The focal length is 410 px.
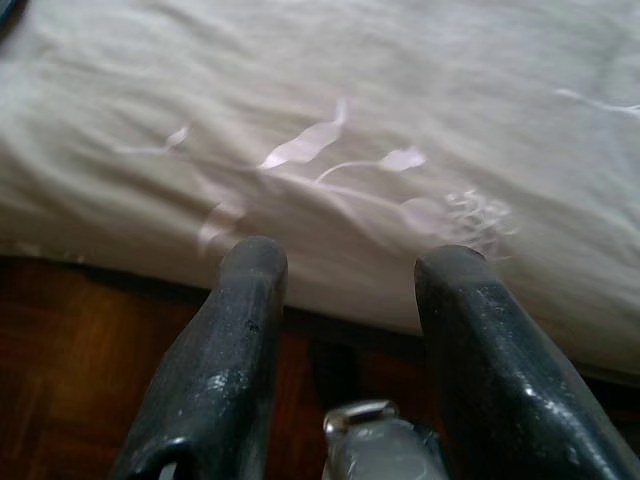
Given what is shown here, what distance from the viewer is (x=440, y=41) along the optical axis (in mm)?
275

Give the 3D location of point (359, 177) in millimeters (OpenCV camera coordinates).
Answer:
(22, -39, 253)

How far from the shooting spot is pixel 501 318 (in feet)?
0.214

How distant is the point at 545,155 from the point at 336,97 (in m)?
0.141

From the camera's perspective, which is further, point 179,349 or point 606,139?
point 606,139

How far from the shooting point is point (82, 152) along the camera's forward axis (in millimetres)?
253

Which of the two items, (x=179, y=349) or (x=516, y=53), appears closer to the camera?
(x=179, y=349)

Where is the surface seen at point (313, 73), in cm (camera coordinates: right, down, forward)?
(-0.7, -10.9, 26.6)

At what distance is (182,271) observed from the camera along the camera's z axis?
275 millimetres

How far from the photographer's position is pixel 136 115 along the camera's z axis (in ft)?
0.841

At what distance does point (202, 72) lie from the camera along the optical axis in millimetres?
263

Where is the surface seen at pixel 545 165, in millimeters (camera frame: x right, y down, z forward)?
(143, -47, 258)

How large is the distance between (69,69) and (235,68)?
10.7 cm

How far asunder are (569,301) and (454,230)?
8.8 centimetres

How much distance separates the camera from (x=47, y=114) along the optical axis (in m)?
0.254

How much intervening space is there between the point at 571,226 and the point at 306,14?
0.223m

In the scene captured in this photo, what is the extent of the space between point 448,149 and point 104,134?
0.720 feet

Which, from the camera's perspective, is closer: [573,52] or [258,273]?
[258,273]

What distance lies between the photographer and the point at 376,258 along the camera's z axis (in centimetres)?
25.5

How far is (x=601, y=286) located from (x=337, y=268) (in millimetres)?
167

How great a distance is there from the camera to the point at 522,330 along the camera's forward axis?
0.207ft
